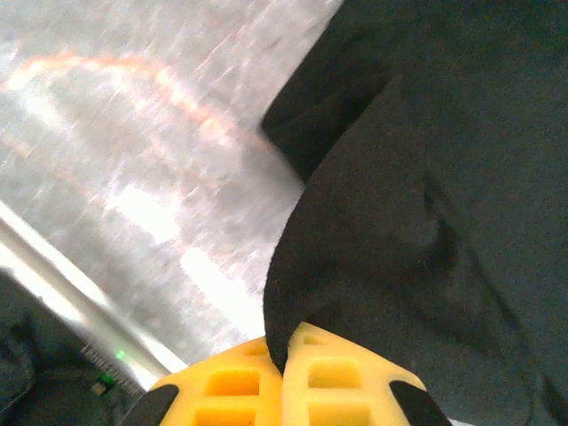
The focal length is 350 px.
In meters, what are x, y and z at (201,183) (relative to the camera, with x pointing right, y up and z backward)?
(-0.046, 0.018, -0.203)

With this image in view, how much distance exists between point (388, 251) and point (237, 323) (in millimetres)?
104

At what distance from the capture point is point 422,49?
19.3 centimetres

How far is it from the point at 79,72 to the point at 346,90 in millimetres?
146

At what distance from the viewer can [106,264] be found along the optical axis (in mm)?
211

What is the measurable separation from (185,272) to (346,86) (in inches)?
5.71

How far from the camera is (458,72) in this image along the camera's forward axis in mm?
195

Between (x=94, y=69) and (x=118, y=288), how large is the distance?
128 millimetres

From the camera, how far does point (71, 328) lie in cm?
21.5

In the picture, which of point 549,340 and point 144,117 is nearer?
point 144,117

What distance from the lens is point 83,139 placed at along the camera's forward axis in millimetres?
195

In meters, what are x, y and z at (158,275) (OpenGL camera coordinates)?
(-0.075, -0.038, -0.214)

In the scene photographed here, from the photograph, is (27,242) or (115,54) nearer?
(115,54)

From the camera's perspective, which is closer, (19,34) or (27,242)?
(19,34)

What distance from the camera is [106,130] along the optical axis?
0.638ft

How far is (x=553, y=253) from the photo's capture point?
0.215m

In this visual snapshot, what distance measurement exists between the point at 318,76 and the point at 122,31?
10.7 cm

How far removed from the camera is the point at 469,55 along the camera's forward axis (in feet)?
0.632

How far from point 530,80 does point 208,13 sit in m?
0.181

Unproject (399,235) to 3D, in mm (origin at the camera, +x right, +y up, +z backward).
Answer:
(70, -13, -202)

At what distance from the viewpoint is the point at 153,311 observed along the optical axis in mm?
219
